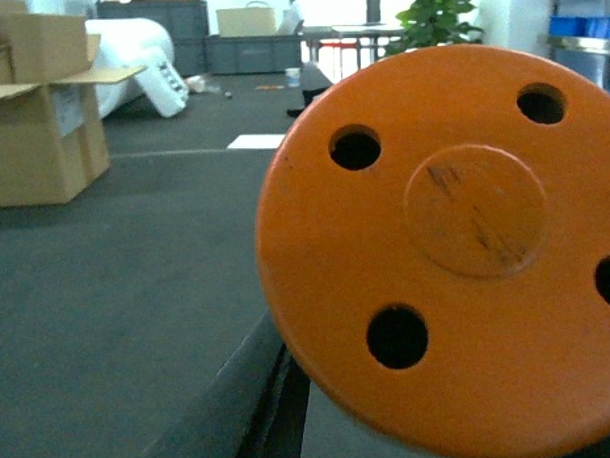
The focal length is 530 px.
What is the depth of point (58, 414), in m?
0.525
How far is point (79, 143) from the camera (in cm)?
116.1
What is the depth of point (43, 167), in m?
1.058
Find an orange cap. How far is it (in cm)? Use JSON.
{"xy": [476, 251], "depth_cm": 7.2}
